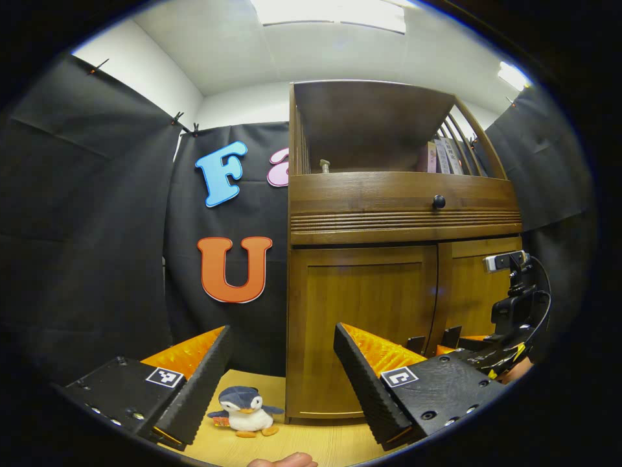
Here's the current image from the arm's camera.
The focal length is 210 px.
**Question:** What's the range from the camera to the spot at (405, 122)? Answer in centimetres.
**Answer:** The spot at (405, 122) sits about 63.2 cm away.

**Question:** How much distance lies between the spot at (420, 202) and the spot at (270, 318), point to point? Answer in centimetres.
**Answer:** The distance is about 66.5 cm.

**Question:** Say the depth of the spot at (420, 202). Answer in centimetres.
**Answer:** Close to 33.6 cm.

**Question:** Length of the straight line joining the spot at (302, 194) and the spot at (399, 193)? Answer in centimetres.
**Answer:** About 17.4 cm apart.

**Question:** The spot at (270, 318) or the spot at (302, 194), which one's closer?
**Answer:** I'd say the spot at (302, 194).

